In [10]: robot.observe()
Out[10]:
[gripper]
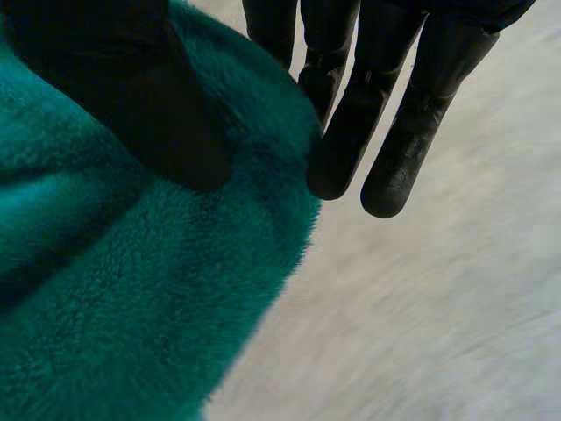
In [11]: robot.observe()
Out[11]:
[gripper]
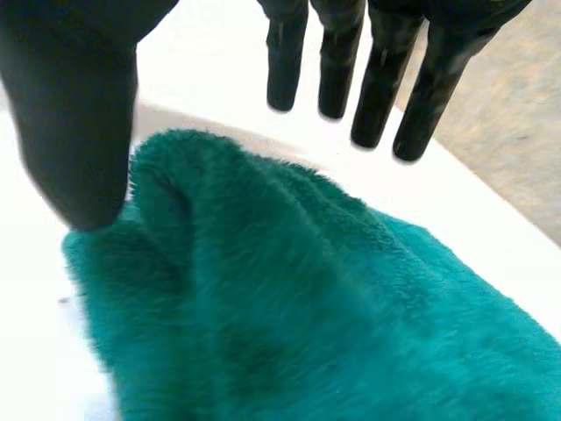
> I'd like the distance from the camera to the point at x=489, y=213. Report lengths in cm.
52
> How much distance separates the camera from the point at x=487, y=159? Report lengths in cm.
66
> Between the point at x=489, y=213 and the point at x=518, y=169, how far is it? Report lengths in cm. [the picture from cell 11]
17
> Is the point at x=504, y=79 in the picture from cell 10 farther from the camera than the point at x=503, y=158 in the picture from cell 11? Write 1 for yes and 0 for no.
0
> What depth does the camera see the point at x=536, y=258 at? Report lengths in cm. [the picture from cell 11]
46
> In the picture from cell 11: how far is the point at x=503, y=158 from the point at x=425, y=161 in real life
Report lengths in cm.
19
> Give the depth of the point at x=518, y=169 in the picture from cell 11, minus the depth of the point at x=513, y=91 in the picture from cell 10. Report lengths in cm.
10
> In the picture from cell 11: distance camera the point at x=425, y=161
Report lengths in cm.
56
